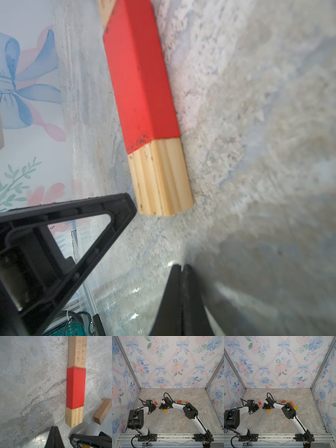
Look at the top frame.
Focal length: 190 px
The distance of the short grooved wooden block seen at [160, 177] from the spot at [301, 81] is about 2 inches.
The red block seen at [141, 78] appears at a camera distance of 3 inches.
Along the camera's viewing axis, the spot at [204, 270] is 3 inches out.
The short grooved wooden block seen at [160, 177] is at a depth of 3 inches.
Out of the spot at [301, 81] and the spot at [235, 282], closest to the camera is the spot at [301, 81].
